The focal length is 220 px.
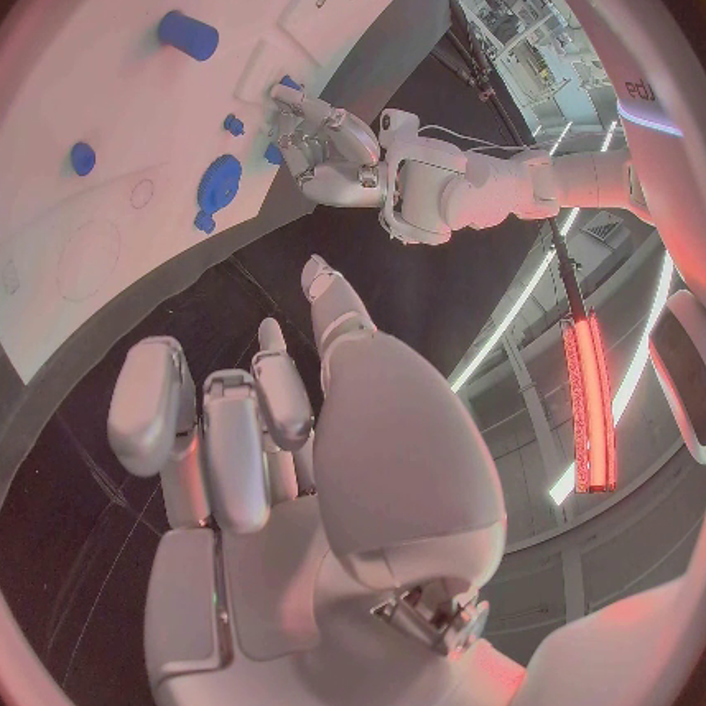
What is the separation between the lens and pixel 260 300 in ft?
2.924

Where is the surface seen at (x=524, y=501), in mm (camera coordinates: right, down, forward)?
(2038, 1359, 1955)

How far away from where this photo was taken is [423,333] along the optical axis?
124.6cm

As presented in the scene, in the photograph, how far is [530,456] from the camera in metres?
2.048

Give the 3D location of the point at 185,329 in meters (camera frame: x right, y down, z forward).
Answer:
(-0.613, -0.073, 0.671)

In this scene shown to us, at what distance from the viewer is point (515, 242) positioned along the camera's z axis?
3.749ft

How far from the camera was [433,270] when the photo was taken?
1124 millimetres

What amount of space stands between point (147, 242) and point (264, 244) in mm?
796

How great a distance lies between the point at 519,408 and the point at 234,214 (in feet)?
9.969

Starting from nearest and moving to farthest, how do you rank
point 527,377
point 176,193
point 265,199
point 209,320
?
point 176,193 < point 265,199 < point 209,320 < point 527,377

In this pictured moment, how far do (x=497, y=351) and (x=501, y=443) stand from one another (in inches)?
40.59

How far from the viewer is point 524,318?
2.941 meters

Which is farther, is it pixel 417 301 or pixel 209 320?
pixel 417 301

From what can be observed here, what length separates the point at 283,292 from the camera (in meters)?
0.952

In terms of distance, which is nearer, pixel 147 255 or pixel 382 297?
pixel 147 255

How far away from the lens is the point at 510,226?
1.099m

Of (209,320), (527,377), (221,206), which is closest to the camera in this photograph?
(221,206)

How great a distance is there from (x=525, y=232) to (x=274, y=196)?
5.005 feet

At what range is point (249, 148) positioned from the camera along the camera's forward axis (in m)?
0.215

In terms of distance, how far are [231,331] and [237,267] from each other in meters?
0.214

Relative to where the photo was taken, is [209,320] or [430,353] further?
[430,353]

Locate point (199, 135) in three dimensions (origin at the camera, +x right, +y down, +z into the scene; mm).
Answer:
(-133, -159, 134)

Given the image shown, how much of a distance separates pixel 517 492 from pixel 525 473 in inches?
8.26
